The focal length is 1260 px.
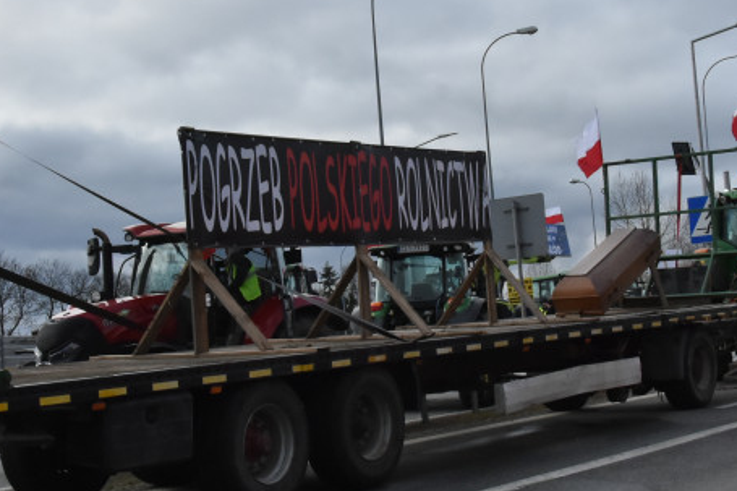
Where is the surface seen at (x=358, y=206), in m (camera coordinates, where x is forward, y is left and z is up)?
(11.23, 0.08, 0.34)

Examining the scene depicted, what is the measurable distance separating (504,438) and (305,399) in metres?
4.05

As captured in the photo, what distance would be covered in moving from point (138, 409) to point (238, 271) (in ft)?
11.9

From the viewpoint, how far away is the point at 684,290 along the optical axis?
1828 centimetres

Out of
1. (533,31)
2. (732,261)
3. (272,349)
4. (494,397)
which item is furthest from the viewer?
(533,31)

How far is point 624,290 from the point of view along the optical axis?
15.0m

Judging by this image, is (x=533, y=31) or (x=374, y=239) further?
(x=533, y=31)

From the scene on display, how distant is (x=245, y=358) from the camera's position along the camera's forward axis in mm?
9055

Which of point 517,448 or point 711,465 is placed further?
point 517,448

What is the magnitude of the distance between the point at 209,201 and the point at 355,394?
1861 millimetres

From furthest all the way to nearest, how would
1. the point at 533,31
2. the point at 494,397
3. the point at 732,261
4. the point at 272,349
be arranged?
the point at 533,31 → the point at 732,261 → the point at 494,397 → the point at 272,349

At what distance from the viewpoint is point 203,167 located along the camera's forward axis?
960 centimetres

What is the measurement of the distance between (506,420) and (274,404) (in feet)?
21.2

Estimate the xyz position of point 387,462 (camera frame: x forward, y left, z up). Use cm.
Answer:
(1005, -16, -173)

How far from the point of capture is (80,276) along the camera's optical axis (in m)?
37.4

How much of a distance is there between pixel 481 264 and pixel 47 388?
6.27 meters

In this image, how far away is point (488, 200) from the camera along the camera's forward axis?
506 inches

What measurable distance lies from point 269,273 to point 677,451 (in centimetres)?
430

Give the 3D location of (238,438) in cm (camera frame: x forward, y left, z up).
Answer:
(875, 89, -133)

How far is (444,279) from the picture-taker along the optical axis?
18309 mm

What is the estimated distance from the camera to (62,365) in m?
10.1

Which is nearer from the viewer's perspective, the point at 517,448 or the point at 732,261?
the point at 517,448

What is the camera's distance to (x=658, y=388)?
1492 centimetres
